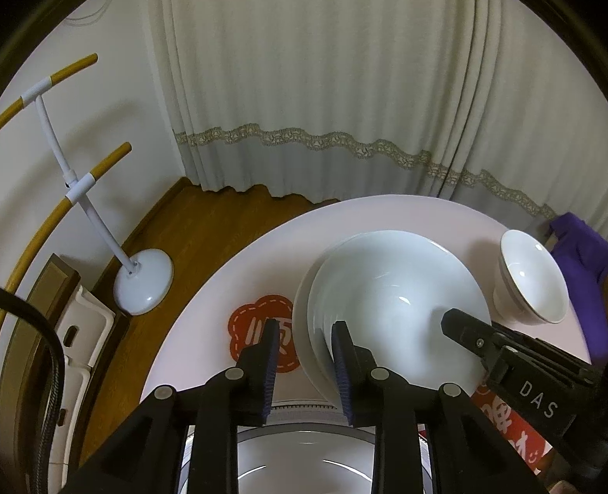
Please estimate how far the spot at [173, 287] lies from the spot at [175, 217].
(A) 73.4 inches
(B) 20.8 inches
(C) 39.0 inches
(B)
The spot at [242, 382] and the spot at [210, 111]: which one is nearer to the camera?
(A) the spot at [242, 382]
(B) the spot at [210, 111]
(A)
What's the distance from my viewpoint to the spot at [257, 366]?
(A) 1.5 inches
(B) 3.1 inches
(B)
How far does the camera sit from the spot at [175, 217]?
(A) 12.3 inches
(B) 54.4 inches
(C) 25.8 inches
(B)
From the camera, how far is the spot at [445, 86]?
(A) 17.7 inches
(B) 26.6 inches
(B)
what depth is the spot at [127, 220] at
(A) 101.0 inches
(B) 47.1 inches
(B)
